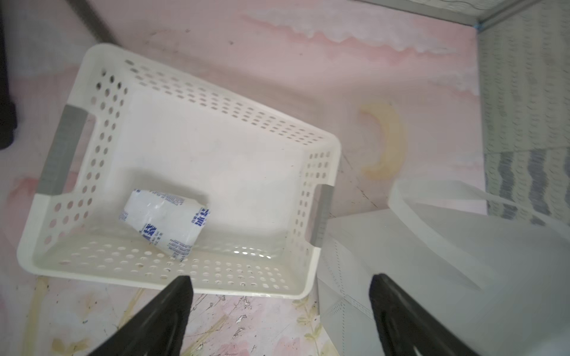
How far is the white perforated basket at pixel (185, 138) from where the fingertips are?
approx. 0.250 meters
